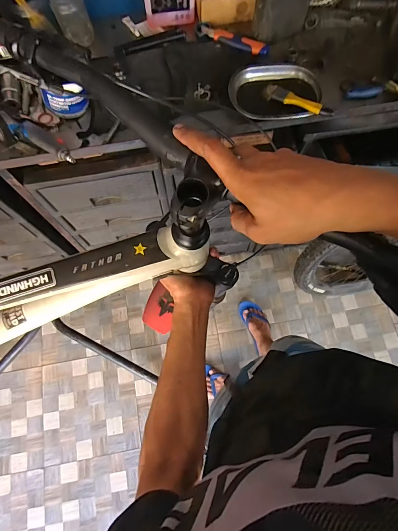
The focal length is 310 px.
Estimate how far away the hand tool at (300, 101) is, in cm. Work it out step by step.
Opposite edges: (264, 89), (333, 112)
Real size across the view ~ 16.6 cm
Apparent size = sqrt((333 - 264)**2 + (112 - 89)**2) = 73 px
Depth = focal length * real size / apparent size = 310 * 16.6 / 73 = 70.5 cm
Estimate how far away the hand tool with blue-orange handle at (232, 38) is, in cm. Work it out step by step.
Opposite edges: (196, 27), (268, 51)
Real size across the view ~ 19.1 cm
Apparent size = sqrt((268 - 196)**2 + (51 - 27)**2) = 76 px
Depth = focal length * real size / apparent size = 310 * 19.1 / 76 = 77.9 cm
